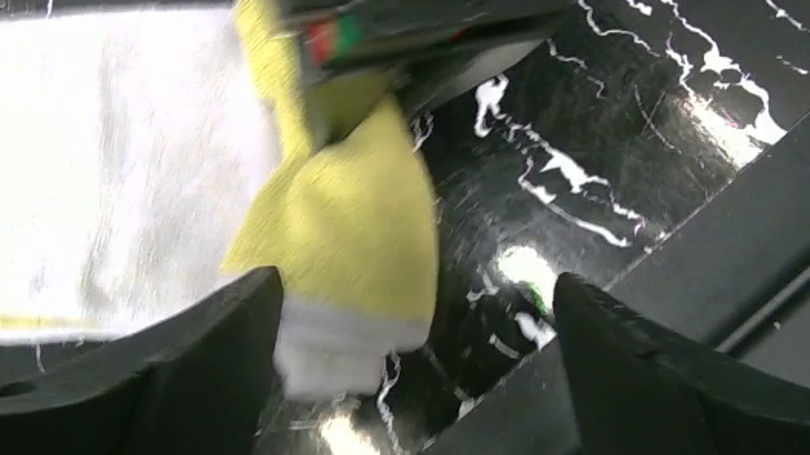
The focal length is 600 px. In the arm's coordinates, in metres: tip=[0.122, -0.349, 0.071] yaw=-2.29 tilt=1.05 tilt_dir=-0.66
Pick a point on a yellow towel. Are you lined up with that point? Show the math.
Yellow towel: pixel (341, 217)
Spot straight below the gripper: (426, 297)
Error right in the image ≈ -0.022 m
Error up in the image ≈ 0.021 m
Image right, in the arm's axes = (cos(yaw), sin(yaw)) = (cos(-2.29), sin(-2.29)) = (-0.659, -0.752)
Image up, in the arm's axes = (-sin(yaw), cos(yaw)) = (0.752, -0.659)
Move = error right × image right + error up × image up = -0.022 × (-0.659, -0.752) + 0.021 × (0.752, -0.659) = (0.030, 0.003) m
New position = tip + move = (0.122, -0.349) + (0.030, 0.003) = (0.152, -0.346) m
Distance to move = √(0.030² + 0.003²) = 0.030 m
Lined up (within 0.02 m)? 0.030 ≥ 0.02, so no
